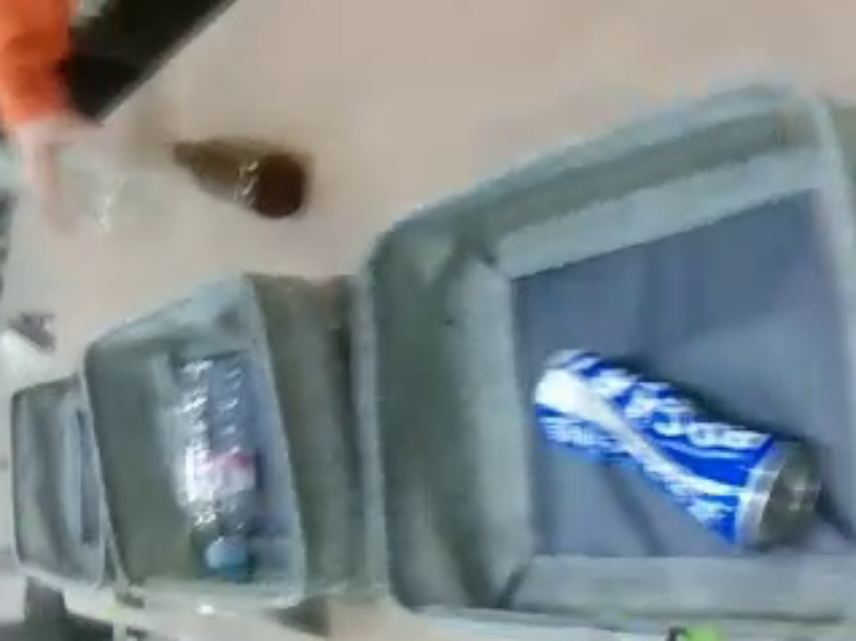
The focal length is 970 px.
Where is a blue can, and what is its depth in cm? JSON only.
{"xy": [746, 483], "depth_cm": 39.0}
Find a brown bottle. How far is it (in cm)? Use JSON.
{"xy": [251, 173], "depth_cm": 72.0}
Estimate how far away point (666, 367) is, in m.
0.473
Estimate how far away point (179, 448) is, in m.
0.841
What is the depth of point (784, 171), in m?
0.407
